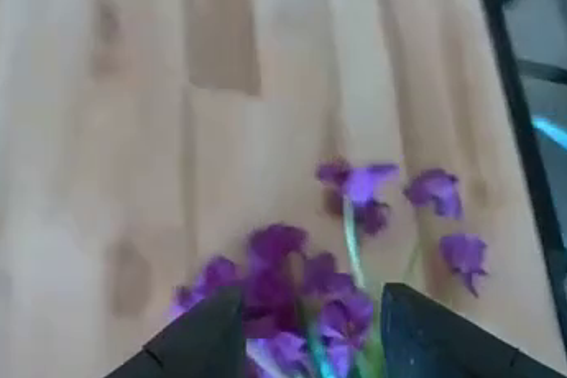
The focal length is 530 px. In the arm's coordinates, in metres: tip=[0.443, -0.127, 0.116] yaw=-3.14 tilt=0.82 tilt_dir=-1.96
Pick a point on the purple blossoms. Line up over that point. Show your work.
Purple blossoms: pixel (276, 247)
Spot straight below the gripper: (179, 375)
Error right in the image ≈ 0.038 m
Error up in the image ≈ 0.057 m
Image right, in the arm's axes = (cos(yaw), sin(yaw)) = (cos(-3.14), sin(-3.14)) = (-1.000, -0.002)
Image up, in the arm's axes = (-sin(yaw), cos(yaw)) = (0.002, -1.000)
Move = error right × image right + error up × image up = 0.038 × (-1.000, -0.002) + 0.057 × (0.002, -1.000) = (-0.038, -0.057) m
Goal = tip + move = (0.443, -0.127) + (-0.038, -0.057) = (0.405, -0.184) m
Distance to move = √((-0.038)² + (-0.057)²) = 0.069 m
Lined up already (within 0.02 m)? 0.069 ≥ 0.02, so no
